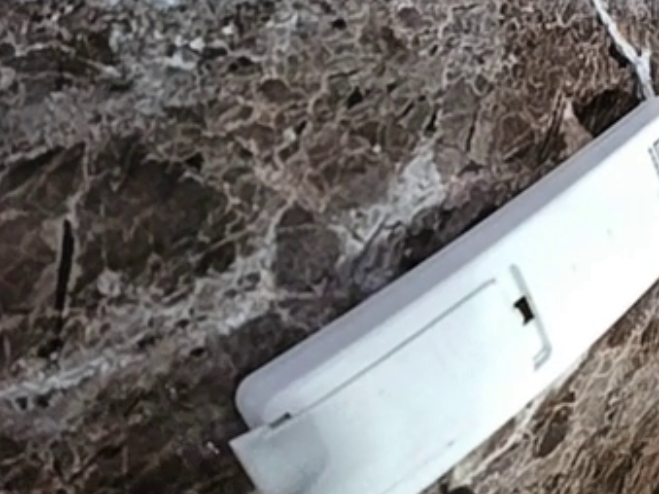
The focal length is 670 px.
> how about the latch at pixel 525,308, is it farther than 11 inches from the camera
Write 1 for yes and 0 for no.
0
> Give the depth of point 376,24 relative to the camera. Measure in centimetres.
15
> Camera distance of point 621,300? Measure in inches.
6
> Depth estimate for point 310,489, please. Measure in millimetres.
117
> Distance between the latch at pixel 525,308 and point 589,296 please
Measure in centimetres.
2
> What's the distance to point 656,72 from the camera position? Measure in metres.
0.19
